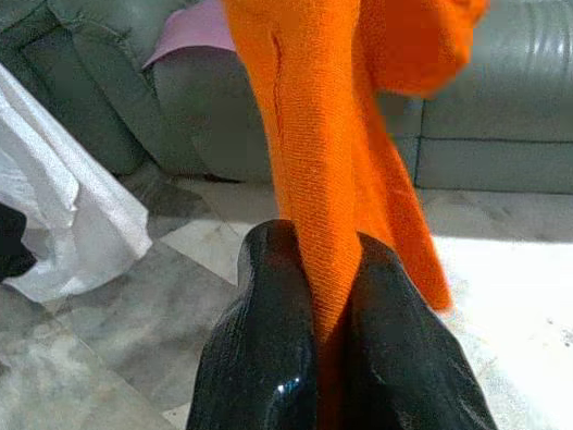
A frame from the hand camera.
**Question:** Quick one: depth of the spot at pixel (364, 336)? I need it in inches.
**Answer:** 2.4

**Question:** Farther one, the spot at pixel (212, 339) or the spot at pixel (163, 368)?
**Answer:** spot at pixel (163, 368)

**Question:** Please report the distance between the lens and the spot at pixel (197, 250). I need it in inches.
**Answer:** 42.7

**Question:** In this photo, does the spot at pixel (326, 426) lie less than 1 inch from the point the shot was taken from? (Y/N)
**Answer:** N

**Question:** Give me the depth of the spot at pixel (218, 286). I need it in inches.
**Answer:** 39.8

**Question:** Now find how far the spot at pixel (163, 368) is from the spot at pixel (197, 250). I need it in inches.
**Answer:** 11.5

